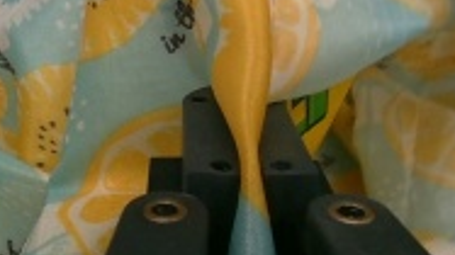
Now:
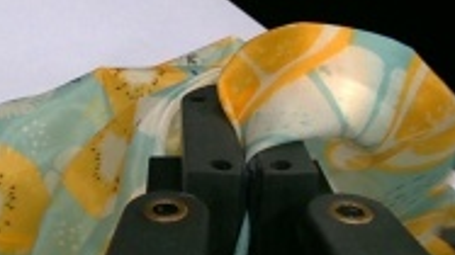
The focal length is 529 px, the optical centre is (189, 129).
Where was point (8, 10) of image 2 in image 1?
out of view
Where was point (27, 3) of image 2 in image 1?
out of view
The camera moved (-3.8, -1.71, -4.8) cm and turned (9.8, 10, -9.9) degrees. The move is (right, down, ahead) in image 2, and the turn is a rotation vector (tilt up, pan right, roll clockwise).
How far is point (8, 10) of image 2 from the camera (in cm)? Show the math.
In image 1: out of view, so can't triangulate
Depth ≈ 36.0 cm
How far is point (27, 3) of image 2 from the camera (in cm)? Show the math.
In image 1: out of view, so can't triangulate
Depth ≈ 37.4 cm
